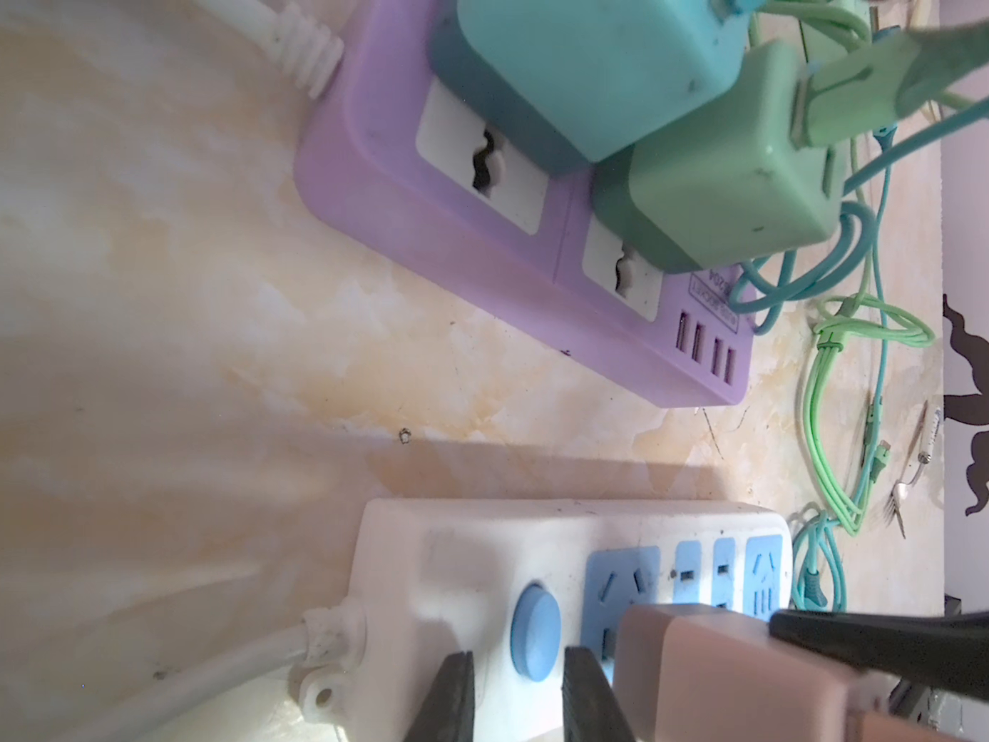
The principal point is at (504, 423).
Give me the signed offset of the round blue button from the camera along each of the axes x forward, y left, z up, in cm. (11.1, -0.5, -4.7)
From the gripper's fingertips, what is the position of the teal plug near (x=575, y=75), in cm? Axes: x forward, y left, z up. (-0.7, -1.2, 10.7)
